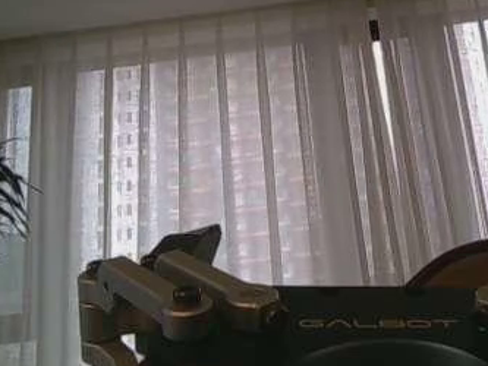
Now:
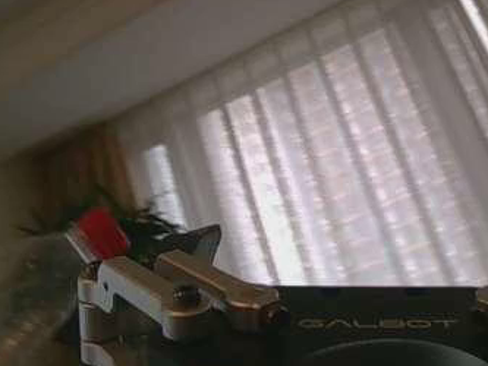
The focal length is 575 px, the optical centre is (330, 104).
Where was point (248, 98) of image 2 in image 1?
[137, 68]
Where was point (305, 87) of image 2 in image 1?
[198, 74]
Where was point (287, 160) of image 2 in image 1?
[157, 140]
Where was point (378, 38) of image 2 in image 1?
[284, 53]
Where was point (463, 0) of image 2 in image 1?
[374, 45]
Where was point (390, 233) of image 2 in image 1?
[235, 240]
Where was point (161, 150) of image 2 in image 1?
[28, 92]
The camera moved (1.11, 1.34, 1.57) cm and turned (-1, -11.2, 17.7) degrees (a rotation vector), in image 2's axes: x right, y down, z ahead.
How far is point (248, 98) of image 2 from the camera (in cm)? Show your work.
Same point in image 1: (137, 68)
Lens distortion: small
With the camera's turn undone = (137, 68) rotated by (1, 11.2, -17.7) degrees = (251, 101)
Shift in x = 251 - 248 = 3 px, too small to triangulate
Estimated depth ≈ 296.2 cm
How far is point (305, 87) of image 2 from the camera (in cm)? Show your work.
Same point in image 1: (198, 74)
Lens distortion: small
With the camera's turn undone = (198, 74) rotated by (1, 11.2, -17.7) degrees = (307, 88)
Shift in x = 307 - 305 = 2 px, too small to triangulate
Estimated depth ≈ 286.7 cm
